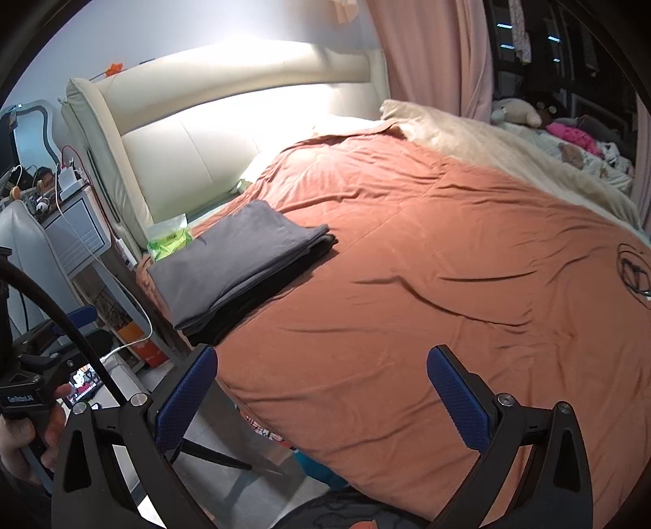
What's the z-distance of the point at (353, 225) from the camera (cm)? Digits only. 56.6
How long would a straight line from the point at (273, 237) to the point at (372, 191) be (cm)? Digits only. 32.9
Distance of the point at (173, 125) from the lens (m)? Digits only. 0.776
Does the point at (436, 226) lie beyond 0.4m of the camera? Yes.
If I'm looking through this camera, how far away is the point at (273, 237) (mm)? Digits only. 534
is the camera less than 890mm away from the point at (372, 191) Yes.
